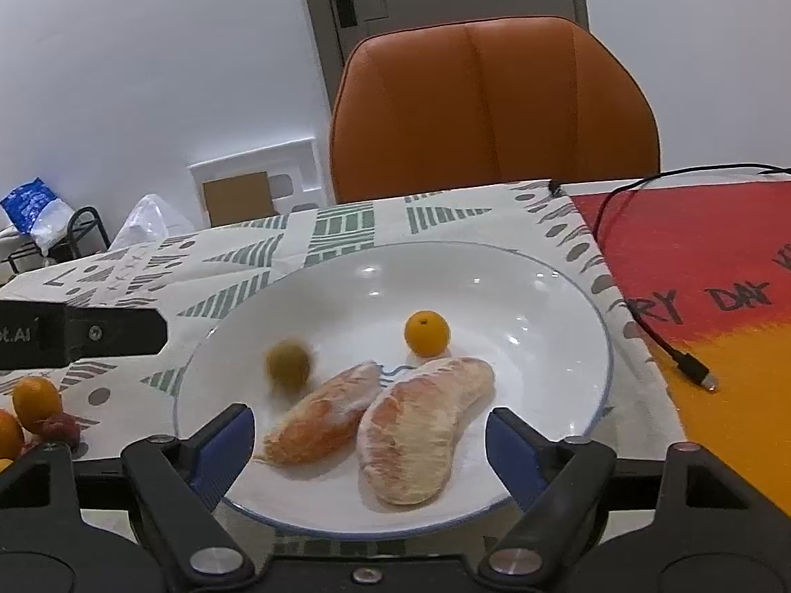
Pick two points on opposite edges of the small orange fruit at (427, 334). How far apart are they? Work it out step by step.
Physical span: about 2.4 cm
Edge pixels: (404, 334), (450, 334)
Span in the image = 450 - 404 = 46 px
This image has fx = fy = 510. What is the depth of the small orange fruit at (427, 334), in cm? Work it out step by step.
Depth = focal length * physical span / span in the image = 510 * 2.4 / 46 = 26.6 cm
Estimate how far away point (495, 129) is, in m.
0.713
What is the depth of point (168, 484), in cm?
7.4
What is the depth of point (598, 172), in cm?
67.6
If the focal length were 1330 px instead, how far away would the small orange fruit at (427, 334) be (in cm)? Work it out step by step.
Depth = focal length * physical span / span in the image = 1330 * 2.4 / 46 = 69.4 cm
